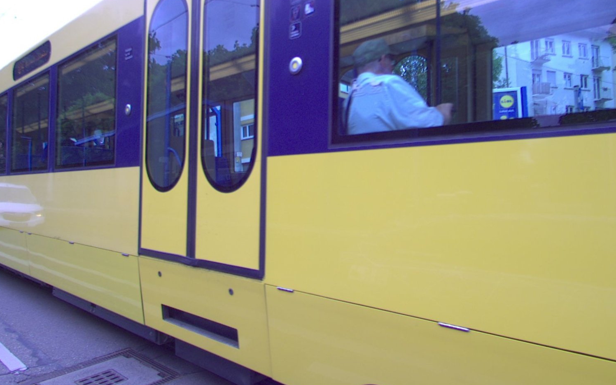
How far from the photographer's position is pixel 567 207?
1400 mm

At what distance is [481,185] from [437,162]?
19 centimetres

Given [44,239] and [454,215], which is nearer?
[454,215]

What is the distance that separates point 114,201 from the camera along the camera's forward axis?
347 centimetres

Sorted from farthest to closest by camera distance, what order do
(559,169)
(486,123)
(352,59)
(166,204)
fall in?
1. (166,204)
2. (352,59)
3. (486,123)
4. (559,169)

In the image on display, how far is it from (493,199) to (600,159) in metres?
0.36

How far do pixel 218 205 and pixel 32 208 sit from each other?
11.8 ft

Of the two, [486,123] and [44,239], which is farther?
[44,239]

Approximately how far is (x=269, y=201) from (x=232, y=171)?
30 centimetres

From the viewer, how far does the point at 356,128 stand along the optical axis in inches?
78.1

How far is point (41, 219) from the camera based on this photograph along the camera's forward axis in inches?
181

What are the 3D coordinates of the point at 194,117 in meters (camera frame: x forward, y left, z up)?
(2.77, 0.78, 0.50)

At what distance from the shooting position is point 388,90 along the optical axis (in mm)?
1832

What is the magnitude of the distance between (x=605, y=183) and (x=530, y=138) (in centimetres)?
26

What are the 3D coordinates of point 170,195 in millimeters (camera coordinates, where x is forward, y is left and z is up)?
(2969, 1006, -22)

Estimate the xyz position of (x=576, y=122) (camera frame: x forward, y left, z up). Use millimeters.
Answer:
(1394, -891, 229)

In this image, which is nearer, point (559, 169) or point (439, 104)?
point (559, 169)

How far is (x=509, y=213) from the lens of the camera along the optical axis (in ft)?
5.05

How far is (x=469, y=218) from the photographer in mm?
1531

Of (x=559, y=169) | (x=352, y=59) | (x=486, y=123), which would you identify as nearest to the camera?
(x=559, y=169)

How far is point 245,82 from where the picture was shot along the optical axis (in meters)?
2.23

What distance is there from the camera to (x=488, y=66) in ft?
5.44

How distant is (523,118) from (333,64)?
87cm
